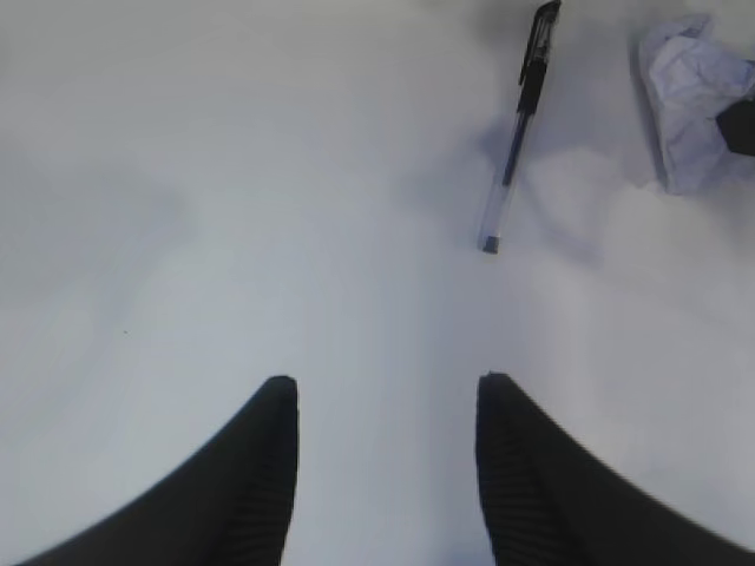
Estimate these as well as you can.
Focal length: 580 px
| left or right the pen at (x=540, y=35) | right |
| tool-frame up/down offset to the pen at (x=540, y=35) | 7.5 centimetres up |
| the pen at (x=540, y=35) camera range | 33.3 centimetres |
